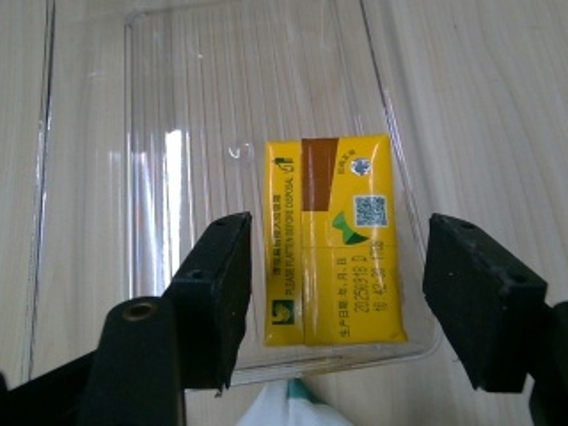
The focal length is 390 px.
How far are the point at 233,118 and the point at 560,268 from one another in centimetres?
21.8

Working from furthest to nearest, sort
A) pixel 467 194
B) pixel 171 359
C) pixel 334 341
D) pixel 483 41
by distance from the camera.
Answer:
pixel 483 41
pixel 467 194
pixel 334 341
pixel 171 359

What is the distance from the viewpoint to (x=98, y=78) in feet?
0.906

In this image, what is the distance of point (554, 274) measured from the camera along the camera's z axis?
21.1 centimetres

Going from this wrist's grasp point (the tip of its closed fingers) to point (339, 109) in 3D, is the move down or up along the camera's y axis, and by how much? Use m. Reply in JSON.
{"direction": "up", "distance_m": 0.075}

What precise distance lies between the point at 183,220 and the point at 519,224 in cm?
20.1

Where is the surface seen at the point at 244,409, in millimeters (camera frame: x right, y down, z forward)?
(-21, 104, 205)

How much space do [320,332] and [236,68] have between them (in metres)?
0.214

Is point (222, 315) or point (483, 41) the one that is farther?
point (483, 41)

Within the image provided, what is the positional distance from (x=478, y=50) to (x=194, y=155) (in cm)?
20.4

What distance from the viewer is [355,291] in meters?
0.107

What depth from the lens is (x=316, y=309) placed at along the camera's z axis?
0.351 ft

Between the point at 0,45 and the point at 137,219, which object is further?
the point at 0,45

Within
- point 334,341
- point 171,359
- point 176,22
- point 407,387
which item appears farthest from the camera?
point 176,22

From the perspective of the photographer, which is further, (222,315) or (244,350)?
(244,350)

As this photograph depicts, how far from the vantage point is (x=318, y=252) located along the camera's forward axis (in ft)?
0.363

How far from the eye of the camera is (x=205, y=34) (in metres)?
0.279

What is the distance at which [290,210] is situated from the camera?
0.378 feet

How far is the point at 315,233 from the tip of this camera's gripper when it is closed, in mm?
5

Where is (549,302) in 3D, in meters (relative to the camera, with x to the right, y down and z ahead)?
(0.148, 0.050, 0.207)

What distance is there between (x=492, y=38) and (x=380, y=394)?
0.242 metres

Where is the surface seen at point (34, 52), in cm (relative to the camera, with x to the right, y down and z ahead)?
(-18.2, -11.7, 28.8)

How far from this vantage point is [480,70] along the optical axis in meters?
0.251

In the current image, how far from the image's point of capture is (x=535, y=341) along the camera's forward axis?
63mm

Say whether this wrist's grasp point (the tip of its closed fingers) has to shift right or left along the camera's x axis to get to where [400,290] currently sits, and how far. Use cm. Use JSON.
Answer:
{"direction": "right", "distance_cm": 1.9}

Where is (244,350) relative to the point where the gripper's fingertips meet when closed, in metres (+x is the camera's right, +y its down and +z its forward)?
(-0.036, 0.070, 0.102)
